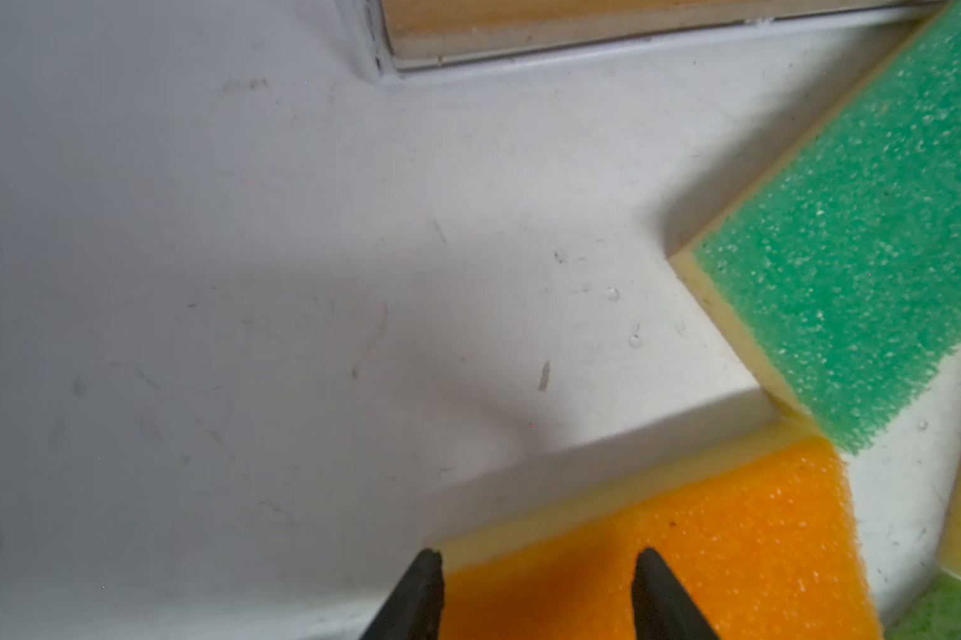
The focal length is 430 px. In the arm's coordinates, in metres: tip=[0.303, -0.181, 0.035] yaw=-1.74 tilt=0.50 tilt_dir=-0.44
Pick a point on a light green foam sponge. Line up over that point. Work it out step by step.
Light green foam sponge: at (898, 225)
Spot straight below the gripper: (525, 547)
Offset right in the picture ≈ 0.102 m
Offset up in the picture ≈ 0.076 m
Picture right, in the arm's axes = (cos(yaw), sin(yaw)) = (cos(-1.74), sin(-1.74)) = (-0.168, -0.986)
Picture up, in the arm's axes = (-sin(yaw), cos(yaw)) = (0.986, -0.168)
Move = offset right · picture right + offset up · picture up = 0.102 · (-0.168, -0.986) + 0.076 · (0.986, -0.168) = (0.058, -0.113) m
Target = tip + move = (0.303, -0.181) + (0.058, -0.113) = (0.361, -0.294) m
Length of the move = √(0.058² + (-0.113)²) = 0.127 m
Lined up before moving (within 0.02 m)? 0.127 ≥ 0.02, so no
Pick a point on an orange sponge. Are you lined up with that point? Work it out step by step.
Orange sponge: at (750, 533)
Spot straight below the gripper: (525, 547)
Offset right in the picture ≈ 0.059 m
Offset up in the picture ≈ 0.000 m
Picture right, in the arm's axes = (cos(yaw), sin(yaw)) = (cos(-1.74), sin(-1.74)) = (-0.168, -0.986)
Picture up, in the arm's axes = (-sin(yaw), cos(yaw)) = (0.986, -0.168)
Move = offset right · picture right + offset up · picture up = 0.059 · (-0.168, -0.986) + 0.000 · (0.986, -0.168) = (-0.010, -0.058) m
Target = tip + move = (0.303, -0.181) + (-0.010, -0.058) = (0.293, -0.239) m
Length of the move = √((-0.010)² + (-0.058)²) = 0.059 m
Lined up (within 0.02 m)? 0.059 ≥ 0.02, so no
